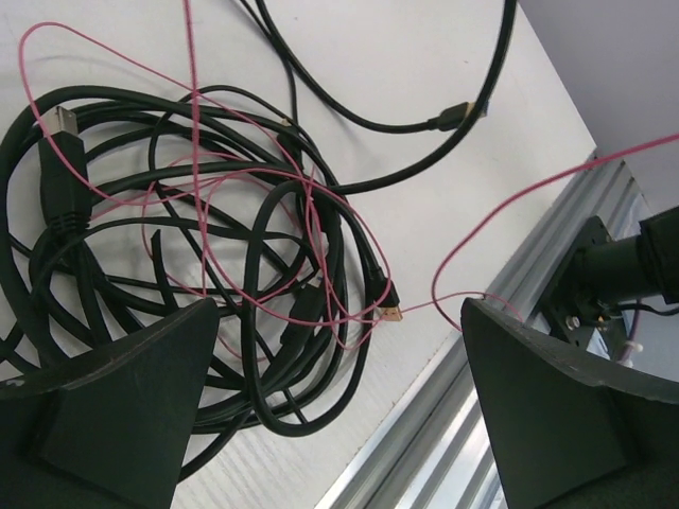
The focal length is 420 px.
Input: What distance separates the spot at (552, 467) from the camera?
(1) 8.4 cm
(2) 12.2 cm
Output: 1
Input: From the camera, how far is the spot at (412, 468)?
(1) 55.3 cm
(2) 118.2 cm
(3) 252.4 cm
(4) 25.9 cm
Output: 4
Input: Looking at this photo, would you say the spot at (482, 455) is nearer to the camera than the spot at (560, 204)?
(1) No
(2) Yes
Output: 2
Input: How far into the scene is the spot at (532, 267), counting from the camera?
(1) 26.6 cm
(2) 39.9 cm
Output: 2
Input: Depth check: is the spot at (298, 319) in front of the spot at (429, 123) from the camera's point of view?
(1) No
(2) Yes
Output: 2
Input: How far apart, point to point, are the spot at (482, 455) and the spot at (412, 468)?
(1) 10.8 cm
(2) 6.8 cm
Output: 2
